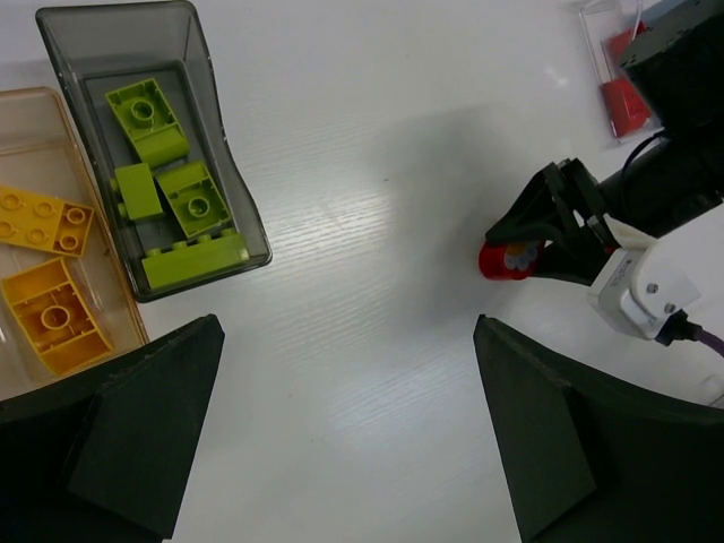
The distance from the camera to the orange container @ (x=34, y=136) is 10.7 inches.
When the spot at pixel (x=491, y=250) and the spot at pixel (x=156, y=32) are compared by distance to the camera, the closer is the spot at pixel (x=156, y=32).
Measured from the camera, the red brick @ (x=625, y=104) is 18.8 inches away.
The distance from the camera to the smoky grey container @ (x=232, y=170) is 11.2 inches.
The spot at pixel (x=249, y=74) sits 13.0 inches from the camera.
The distance between the lens and the spot at pixel (x=479, y=194) is 16.4 inches.
In camera coordinates, the spot at pixel (x=312, y=346) has a depth of 13.6 inches.
